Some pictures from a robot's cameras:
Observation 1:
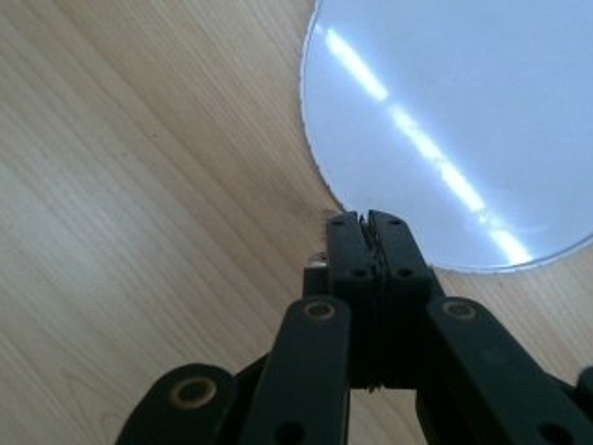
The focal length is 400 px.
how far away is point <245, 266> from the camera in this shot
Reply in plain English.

The distance from the camera to point <245, 266> is 20.6cm.

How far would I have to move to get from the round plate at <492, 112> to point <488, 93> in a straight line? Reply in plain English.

A straight line from the round plate at <492, 112> to point <488, 93> would be 0.9cm long.

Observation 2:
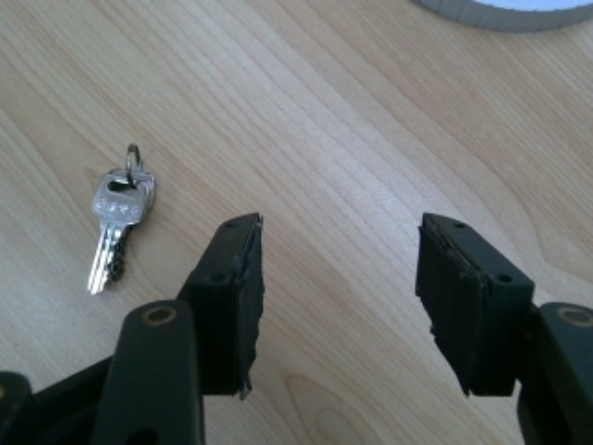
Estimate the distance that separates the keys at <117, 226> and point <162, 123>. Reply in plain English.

Point <162, 123> lies at a distance from the keys at <117, 226> of about 5.3cm.

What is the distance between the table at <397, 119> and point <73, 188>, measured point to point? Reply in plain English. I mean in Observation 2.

Straight-line distance, the table at <397, 119> to point <73, 188>: 15.4cm.

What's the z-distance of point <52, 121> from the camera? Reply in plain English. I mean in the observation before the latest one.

The distance between the camera and point <52, 121> comes out to 21.1cm.

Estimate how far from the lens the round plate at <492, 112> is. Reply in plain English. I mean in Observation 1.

The z-distance from the camera to the round plate at <492, 112> is 17.8cm.

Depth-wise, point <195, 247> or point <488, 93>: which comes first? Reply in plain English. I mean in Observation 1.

Of point <195, 247> and point <488, 93>, the lower depth value goes to point <488, 93>.

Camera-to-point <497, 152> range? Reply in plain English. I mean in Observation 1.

The estimated depth of point <497, 152> from the camera is 17.9cm.

